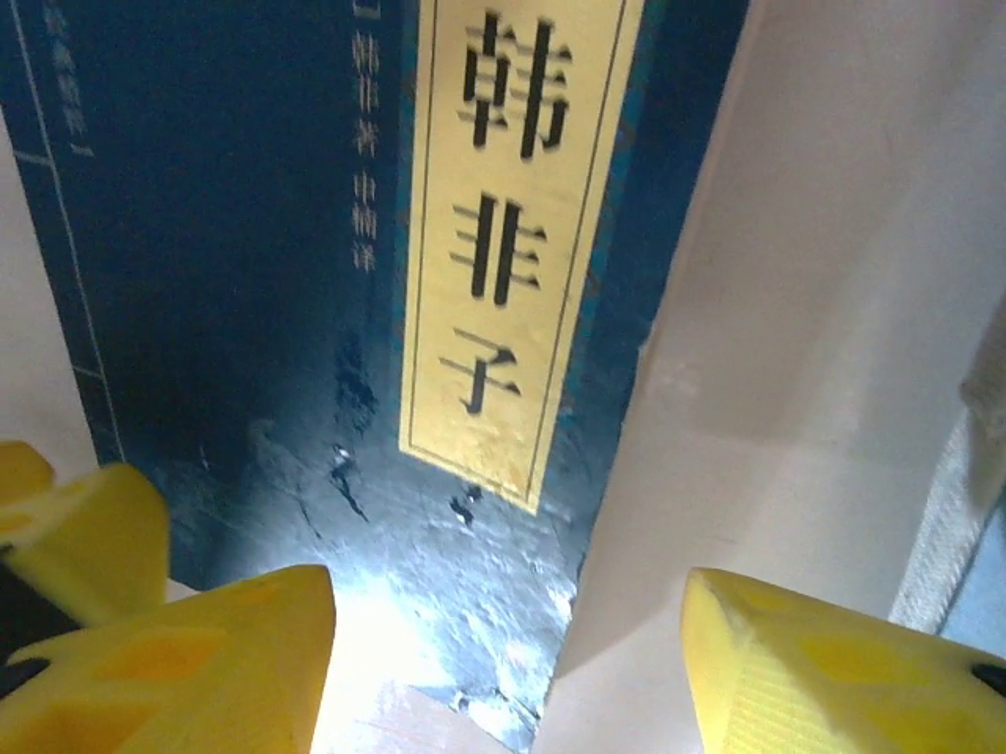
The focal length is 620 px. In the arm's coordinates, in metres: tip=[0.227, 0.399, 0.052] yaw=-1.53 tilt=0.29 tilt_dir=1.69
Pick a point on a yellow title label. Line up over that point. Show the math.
Yellow title label: pixel (503, 237)
Going straight down, the gripper lands at: (546, 501)
Gap right in the picture ≈ -0.008 m
Gap up in the picture ≈ 0.048 m
Picture right, in the arm's axes = (cos(yaw), sin(yaw)) = (cos(-1.53), sin(-1.53)) = (0.041, -0.999)
Picture up, in the arm's axes = (-sin(yaw), cos(yaw)) = (0.999, 0.041)
Move = gap right · picture right + gap up · picture up = -0.008 · (0.041, -0.999) + 0.048 · (0.999, 0.041) = (0.048, 0.010) m
Goal = tip + move = (0.227, 0.399) + (0.048, 0.010) = (0.275, 0.409) m
Length of the move = √(0.048² + 0.010²) = 0.049 m
Lined up before the move (within 0.02 m)? 0.049 ≥ 0.02, so no
